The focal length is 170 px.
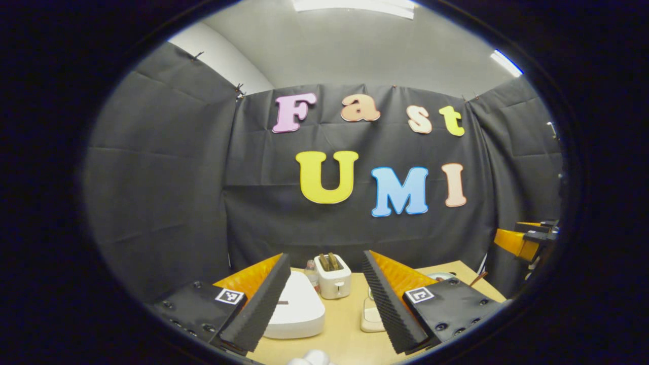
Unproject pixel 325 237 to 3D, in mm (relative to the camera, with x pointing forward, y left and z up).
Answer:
(902, -5, -357)

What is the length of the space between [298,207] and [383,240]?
55.0 centimetres

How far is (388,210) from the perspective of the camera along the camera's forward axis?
2.863 ft

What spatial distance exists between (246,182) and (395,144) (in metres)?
0.97

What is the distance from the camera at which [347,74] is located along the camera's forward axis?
2127mm

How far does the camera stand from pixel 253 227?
0.92 meters

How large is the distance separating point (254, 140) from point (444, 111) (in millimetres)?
1422

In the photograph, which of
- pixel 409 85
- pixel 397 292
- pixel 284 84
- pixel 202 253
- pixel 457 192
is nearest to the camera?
pixel 397 292

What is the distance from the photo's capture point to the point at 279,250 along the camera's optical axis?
911mm

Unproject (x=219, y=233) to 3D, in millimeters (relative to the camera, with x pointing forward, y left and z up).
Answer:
(856, 698, -376)

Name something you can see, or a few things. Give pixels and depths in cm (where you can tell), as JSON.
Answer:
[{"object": "wooden handle", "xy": [476, 279]}, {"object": "white rice cooker", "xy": [296, 308]}, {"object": "white toaster", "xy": [332, 276], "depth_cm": 57.5}, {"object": "small bottle", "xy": [310, 268], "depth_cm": 61.1}]

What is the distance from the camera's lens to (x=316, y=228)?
0.91 meters

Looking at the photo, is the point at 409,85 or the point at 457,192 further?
the point at 409,85

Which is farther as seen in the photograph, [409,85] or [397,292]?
[409,85]

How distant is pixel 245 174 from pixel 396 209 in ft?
3.18

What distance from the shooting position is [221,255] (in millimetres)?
821

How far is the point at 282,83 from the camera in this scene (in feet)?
8.36

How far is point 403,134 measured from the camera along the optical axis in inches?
34.86
